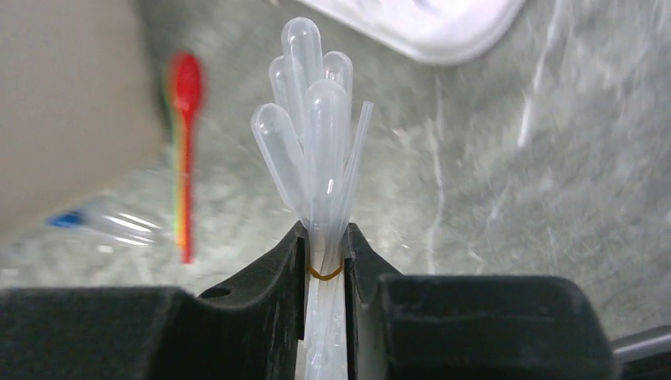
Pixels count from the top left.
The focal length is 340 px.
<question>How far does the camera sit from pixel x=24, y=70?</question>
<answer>5.0 inches</answer>
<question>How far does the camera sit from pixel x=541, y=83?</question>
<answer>6.7 inches</answer>
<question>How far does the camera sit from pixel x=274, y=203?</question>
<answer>8.8 inches</answer>
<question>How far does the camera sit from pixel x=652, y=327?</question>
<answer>7.9 inches</answer>
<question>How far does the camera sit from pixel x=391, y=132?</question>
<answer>7.6 inches</answer>
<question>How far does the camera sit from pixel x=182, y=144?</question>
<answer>8.7 inches</answer>
